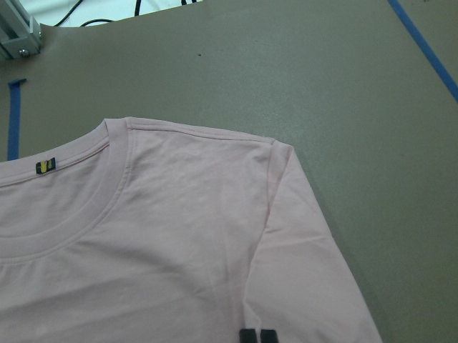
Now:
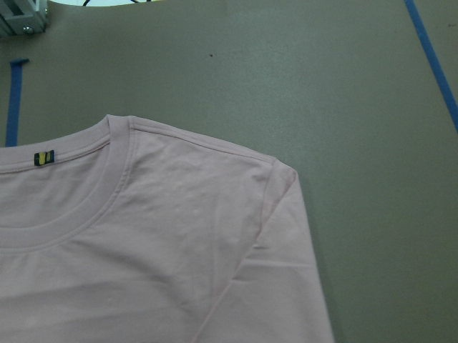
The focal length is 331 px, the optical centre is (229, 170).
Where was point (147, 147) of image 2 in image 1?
[146, 144]
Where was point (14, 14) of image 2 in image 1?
[10, 38]
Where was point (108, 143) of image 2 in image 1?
[107, 145]
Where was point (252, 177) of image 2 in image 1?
[254, 159]
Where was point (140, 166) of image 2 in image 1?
[141, 163]
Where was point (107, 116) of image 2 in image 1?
[105, 120]
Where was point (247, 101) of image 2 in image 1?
[240, 91]
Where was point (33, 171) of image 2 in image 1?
[36, 180]
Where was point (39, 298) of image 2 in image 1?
[48, 303]
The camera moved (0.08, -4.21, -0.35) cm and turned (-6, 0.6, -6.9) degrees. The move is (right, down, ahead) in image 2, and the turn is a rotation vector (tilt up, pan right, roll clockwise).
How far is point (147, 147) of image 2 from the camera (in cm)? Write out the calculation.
In image 1: (146, 144)
Lens distortion: small
With the camera's turn undone = (146, 144) rotated by (6, -0.6, 6.9) degrees = (147, 98)
Disparity in y = 98 − 147 = -49 px
Pixels from centre = 98 − 170 = -72 px
Depth = (focal length × move down − pixels from centre × move ahead) / disparity = (331 × (-4.21) − (-72) × (-0.35)) / (-49) = (-1393.51 − 25.2) / (-49) = -1418.71 / (-49) = 29.0 cm
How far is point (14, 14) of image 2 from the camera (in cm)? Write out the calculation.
In image 1: (10, 38)
Lens distortion: small
With the camera's turn undone = (10, 38) rotated by (6, -0.6, 6.9) degrees = (14, -33)
Disparity in y = -33 − 14 = -47 px
Pixels from centre = -33 − 170 = -203 px
Depth = (focal length × move down − pixels from centre × move ahead) / disparity = (331 × (-4.21) − (-203) × (-0.35)) / (-47) = (-1393.51 − 71.05) / (-47) = -1464.56 / (-47) = 31.2 cm
